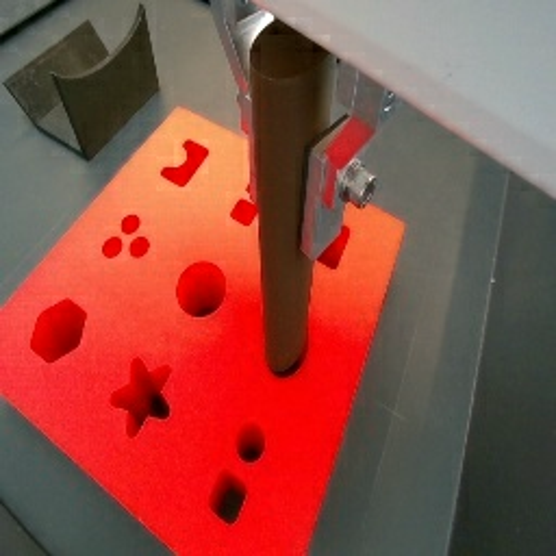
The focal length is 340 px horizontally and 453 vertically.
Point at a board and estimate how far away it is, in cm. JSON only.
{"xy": [87, 257], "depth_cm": 25.0}
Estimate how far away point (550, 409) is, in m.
0.203
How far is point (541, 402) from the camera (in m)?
0.210
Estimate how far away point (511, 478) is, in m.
0.205
